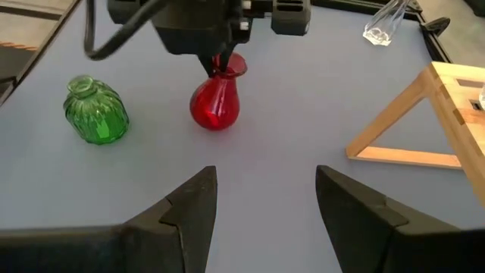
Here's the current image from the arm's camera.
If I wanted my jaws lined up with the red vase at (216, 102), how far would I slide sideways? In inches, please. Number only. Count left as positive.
1.6
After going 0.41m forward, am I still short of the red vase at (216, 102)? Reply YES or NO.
NO
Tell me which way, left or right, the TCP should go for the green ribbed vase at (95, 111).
left
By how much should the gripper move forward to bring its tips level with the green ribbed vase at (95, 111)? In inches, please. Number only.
7.0
